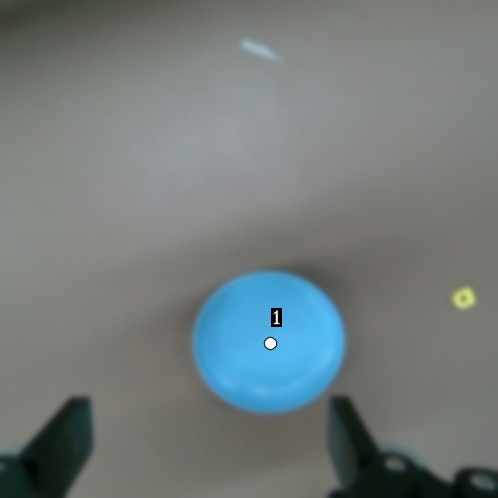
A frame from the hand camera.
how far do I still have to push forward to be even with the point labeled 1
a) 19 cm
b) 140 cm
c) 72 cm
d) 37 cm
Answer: d)
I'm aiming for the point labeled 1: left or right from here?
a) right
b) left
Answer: a)
